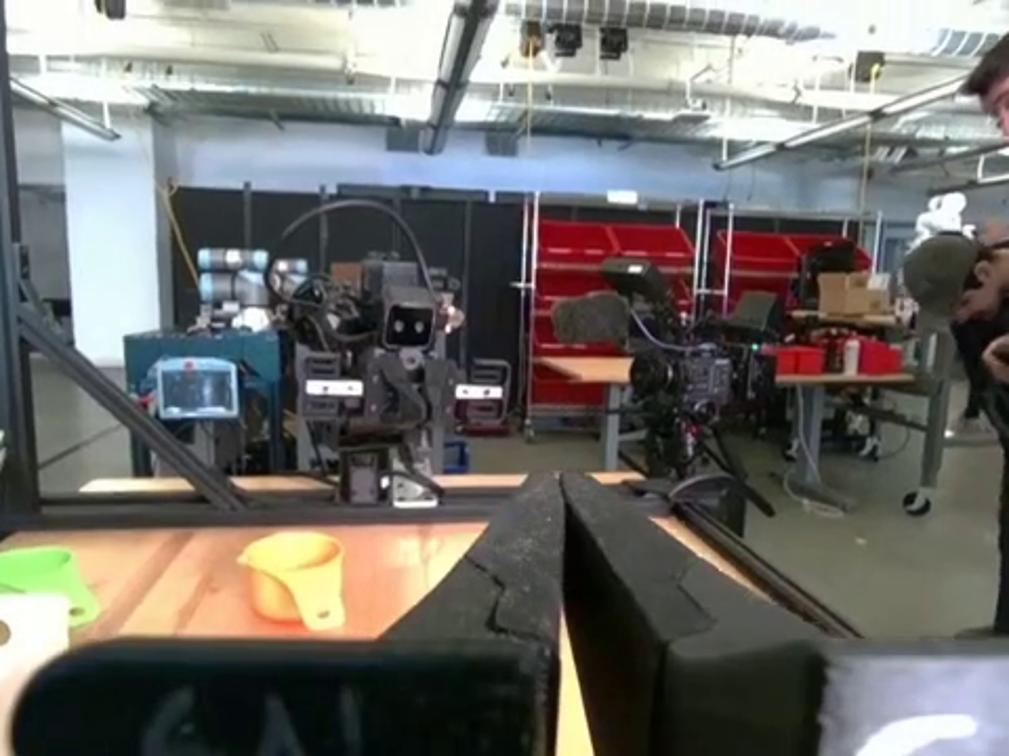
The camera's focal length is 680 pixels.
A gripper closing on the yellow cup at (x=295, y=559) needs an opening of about 7 centimetres.
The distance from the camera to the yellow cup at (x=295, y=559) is 57 centimetres.
